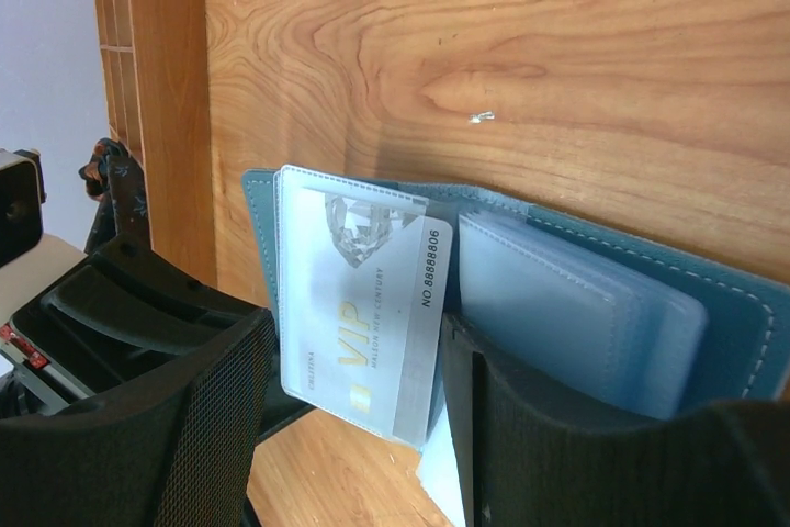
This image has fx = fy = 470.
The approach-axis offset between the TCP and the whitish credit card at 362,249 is 1.7 centimetres.
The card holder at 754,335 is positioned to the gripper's right.
